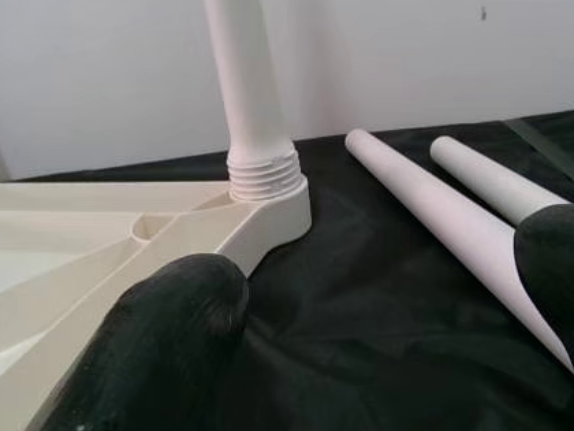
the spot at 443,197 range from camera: 0.31 metres
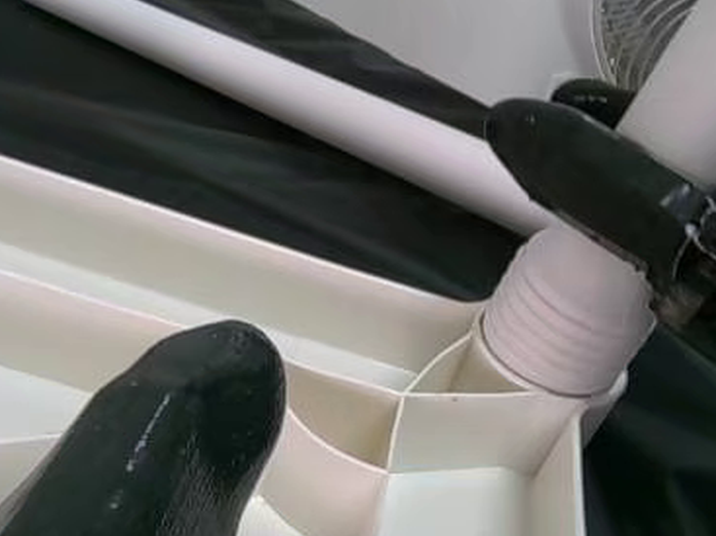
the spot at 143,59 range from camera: 0.45 metres
